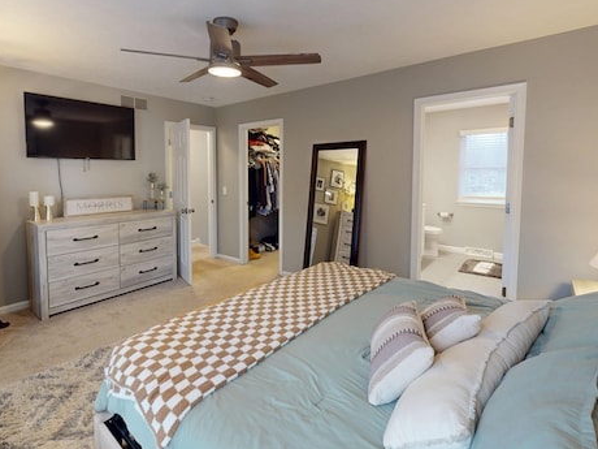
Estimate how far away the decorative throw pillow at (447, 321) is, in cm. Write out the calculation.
Opposite edges: (427, 339), (481, 315)
Real size ≈ 22.2 cm
Size in pixels = √((481 - 427)² + (339 - 315)²) = 59 px
Focal length ≈ 330 px
Depth = focal length × real size / size in pixels = 330 × 22.2 / 59 = 124.2 cm
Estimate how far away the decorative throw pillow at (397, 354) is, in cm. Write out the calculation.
Opposite edges: (414, 303), (373, 405)
Real size ≈ 36.4 cm
Size in pixels = √((414 - 373)² + (405 - 303)²) = 110 px
Depth = focal length × real size / size in pixels = 330 × 36.4 / 110 = 109.2 cm
